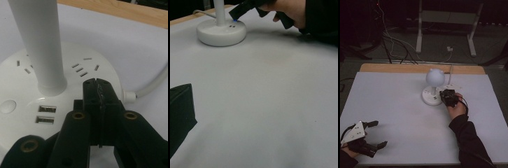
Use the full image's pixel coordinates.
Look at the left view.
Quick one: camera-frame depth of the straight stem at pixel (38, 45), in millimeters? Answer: It's 83 mm away.
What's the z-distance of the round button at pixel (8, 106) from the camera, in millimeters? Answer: Close to 115 mm.
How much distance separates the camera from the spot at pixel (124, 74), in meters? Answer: Depth: 0.17 m.
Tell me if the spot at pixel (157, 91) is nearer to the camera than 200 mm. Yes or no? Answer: yes
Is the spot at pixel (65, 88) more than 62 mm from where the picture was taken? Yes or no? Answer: yes
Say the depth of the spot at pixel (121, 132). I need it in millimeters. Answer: Roughly 70 mm from the viewpoint.
